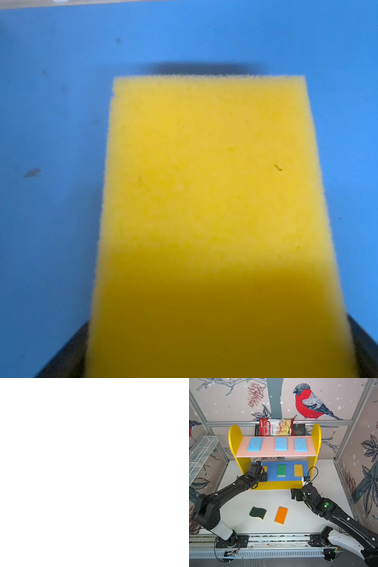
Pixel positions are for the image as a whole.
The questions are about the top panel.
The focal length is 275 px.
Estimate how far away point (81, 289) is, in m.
0.10
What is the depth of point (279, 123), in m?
0.09
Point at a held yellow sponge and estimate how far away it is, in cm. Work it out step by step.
Pixel: (211, 198)
Endpoints: (99, 242), (332, 242)
Size in the image = 332 - 99 = 233 px
Physical size ~ 6.7 cm
Depth = focal length * physical size / size in the image = 275 * 6.7 / 233 = 7.9 cm
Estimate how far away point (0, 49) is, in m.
0.14
